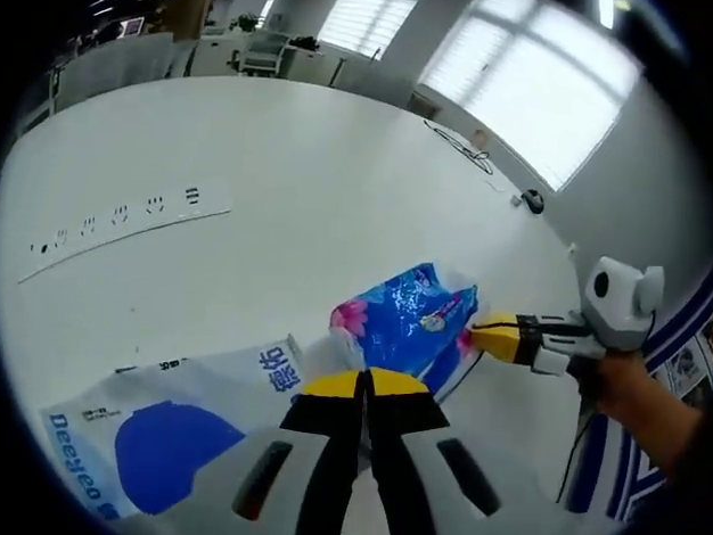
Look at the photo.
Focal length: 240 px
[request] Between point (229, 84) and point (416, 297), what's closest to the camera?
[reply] Point (416, 297)
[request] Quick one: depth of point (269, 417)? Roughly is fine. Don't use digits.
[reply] Eleven centimetres
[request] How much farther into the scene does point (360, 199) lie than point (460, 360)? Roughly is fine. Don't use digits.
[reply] Twelve centimetres
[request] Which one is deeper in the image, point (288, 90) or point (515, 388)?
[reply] Point (288, 90)
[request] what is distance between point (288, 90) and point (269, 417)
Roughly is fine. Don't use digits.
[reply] Seventy-one centimetres
